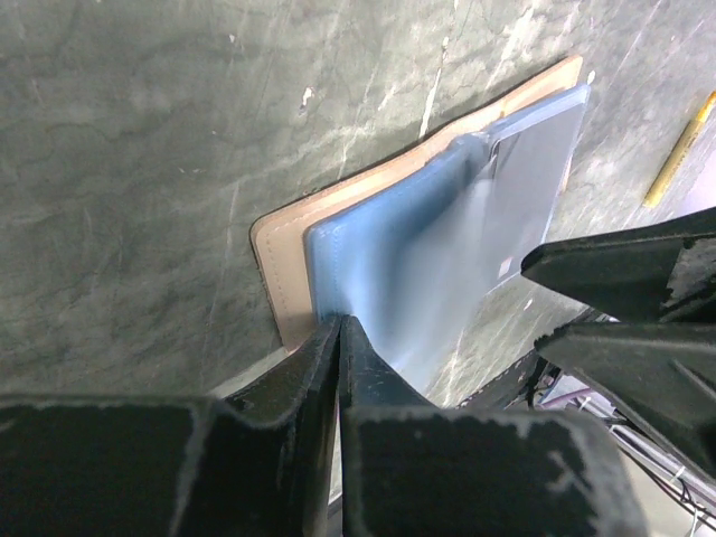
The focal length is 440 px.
Distance from the surface at [260, 27] to the surface at [97, 352]? Report lengths in centimeters. No need to be exact. About 8 cm, straight-line.
What's the z-distance of the surface at [582, 284] from the camera? Report lengths in centimeters. No need to be exact. The depth is 16 cm.
Do you think the surface at [260, 27] or the surface at [505, 351] is closer to the camera? The surface at [260, 27] is nearer.
30 cm: is the surface at [502, 76] farther than that from the camera? Answer yes or no. no
Seen from the camera, which is farther off, the surface at [518, 358] or the surface at [681, 352]? The surface at [518, 358] is further.
What is the distance between the surface at [681, 352] and the surface at [502, 76], measured point to point? Report lengths in centimeters. No need to be exact. Straight line: 11 cm.
Need depth of the surface at [97, 352] from the camera. Report lengths in centimeters. No need to be exact. The camera is 10 cm from the surface at [97, 352].
